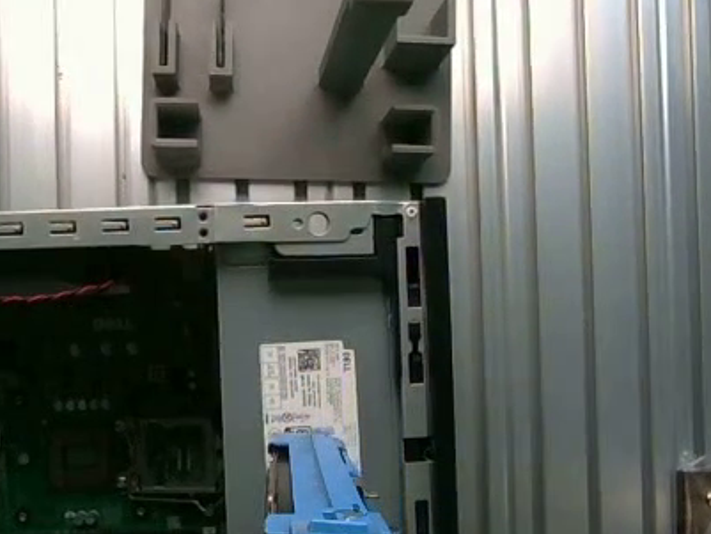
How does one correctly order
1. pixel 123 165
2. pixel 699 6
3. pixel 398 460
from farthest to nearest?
pixel 699 6 > pixel 123 165 > pixel 398 460

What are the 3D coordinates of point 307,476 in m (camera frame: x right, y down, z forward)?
(-0.012, 0.052, 0.170)

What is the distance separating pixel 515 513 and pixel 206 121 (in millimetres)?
337

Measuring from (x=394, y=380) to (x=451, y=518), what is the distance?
0.07m

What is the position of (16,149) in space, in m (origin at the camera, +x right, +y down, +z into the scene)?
(-0.224, -0.078, 0.450)

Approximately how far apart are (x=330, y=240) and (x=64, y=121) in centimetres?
25.2

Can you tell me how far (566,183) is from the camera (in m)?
0.51

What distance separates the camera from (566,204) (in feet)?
1.67

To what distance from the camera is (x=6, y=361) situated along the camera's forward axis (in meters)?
0.42

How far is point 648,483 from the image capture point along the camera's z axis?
19.58 inches

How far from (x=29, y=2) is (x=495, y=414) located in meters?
0.42

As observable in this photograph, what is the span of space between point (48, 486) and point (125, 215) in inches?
8.84

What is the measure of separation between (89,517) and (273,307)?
217 mm

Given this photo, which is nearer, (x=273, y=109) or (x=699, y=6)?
(x=273, y=109)

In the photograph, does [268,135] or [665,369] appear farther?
[665,369]

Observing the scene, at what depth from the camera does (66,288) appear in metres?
0.30

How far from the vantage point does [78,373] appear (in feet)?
1.39

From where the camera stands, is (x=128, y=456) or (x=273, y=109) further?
(x=273, y=109)

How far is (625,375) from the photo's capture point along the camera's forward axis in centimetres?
50.2

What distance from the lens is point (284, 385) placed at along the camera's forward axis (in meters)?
0.31

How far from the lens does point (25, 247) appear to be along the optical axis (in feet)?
0.92

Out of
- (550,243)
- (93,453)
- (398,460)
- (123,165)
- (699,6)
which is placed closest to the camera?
(398,460)

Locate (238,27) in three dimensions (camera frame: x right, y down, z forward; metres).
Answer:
(-0.079, -0.159, 0.475)
